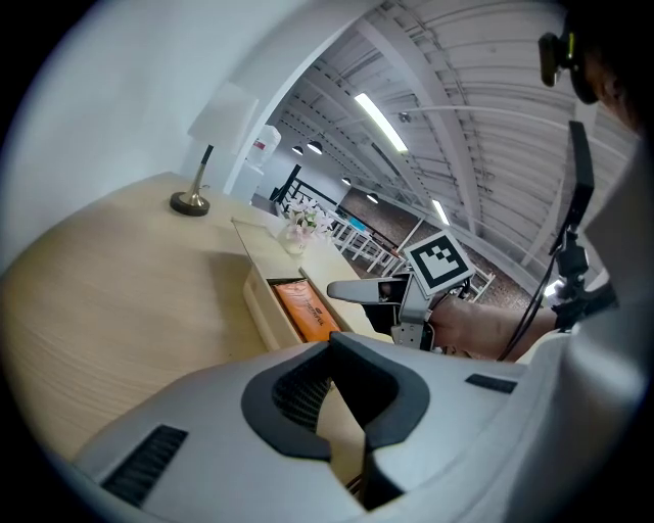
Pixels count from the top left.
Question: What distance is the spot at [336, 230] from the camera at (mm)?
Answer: 3810 mm.

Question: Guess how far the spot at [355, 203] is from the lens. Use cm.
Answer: 549.6 cm.

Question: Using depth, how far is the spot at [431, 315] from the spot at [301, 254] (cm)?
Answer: 50.7 cm.

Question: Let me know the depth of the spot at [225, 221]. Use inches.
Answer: 17.9 in.

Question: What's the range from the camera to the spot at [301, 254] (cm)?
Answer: 60.5 cm.

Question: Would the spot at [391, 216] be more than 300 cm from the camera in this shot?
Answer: Yes.

